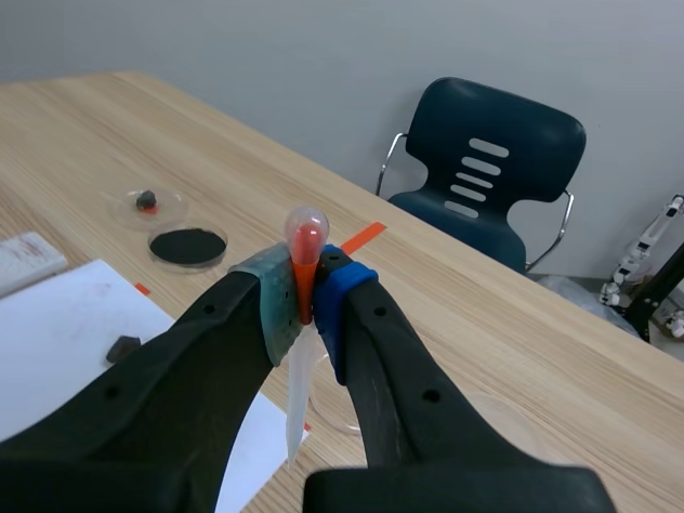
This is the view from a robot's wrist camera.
From the red bulb at pixel <306, 235> to the spot at <221, 199> it is 0.510 m.
The camera depth at the red bulb at pixel <306, 235> is 0.109 m.
The offset in depth of the spot at <449, 163> relative to the spot at <380, 297> is 1.114 m.
The camera sees the spot at <221, 199> at a depth of 0.589 m.
The spot at <196, 30> lies at roughly 1.090 m from the camera.
Between the spot at <236, 319> and the spot at <373, 110>, the more distant from the lens is the spot at <373, 110>.
From the lens, the spot at <215, 99> is about 1.207 m away.
